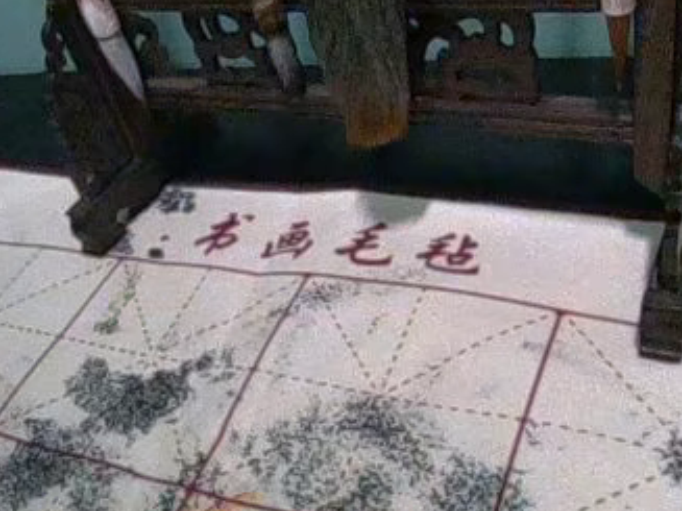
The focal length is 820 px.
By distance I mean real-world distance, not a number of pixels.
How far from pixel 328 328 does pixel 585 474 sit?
10.9 centimetres

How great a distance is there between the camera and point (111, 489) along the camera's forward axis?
0.278 metres

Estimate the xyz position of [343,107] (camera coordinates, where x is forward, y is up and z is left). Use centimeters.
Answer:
(28.0, 5.0, -0.1)

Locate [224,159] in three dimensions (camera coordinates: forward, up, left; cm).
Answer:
(41.3, 4.8, 5.8)

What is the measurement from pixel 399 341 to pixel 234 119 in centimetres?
19.3

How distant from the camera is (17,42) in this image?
1.787ft

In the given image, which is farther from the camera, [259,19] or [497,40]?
[259,19]

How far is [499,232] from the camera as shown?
319mm

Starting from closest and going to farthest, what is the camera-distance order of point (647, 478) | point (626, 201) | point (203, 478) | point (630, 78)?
point (647, 478) < point (630, 78) < point (203, 478) < point (626, 201)

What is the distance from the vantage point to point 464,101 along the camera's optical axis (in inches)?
11.33

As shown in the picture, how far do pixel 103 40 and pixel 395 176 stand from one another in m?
0.134

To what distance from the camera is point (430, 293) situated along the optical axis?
0.999ft

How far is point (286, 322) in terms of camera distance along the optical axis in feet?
1.026

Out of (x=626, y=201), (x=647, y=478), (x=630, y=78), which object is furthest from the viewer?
(x=626, y=201)

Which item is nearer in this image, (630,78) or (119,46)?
(630,78)

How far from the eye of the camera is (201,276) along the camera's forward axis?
0.350 metres

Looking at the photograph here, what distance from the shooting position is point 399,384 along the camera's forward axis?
0.913ft

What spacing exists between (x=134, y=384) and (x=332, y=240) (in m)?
0.098

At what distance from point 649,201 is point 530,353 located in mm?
84

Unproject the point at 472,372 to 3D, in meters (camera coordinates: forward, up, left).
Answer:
(0.274, -0.039, -0.044)

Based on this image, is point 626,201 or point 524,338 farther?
point 626,201

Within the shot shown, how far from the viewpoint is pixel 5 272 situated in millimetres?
391

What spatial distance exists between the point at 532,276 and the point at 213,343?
0.124 meters
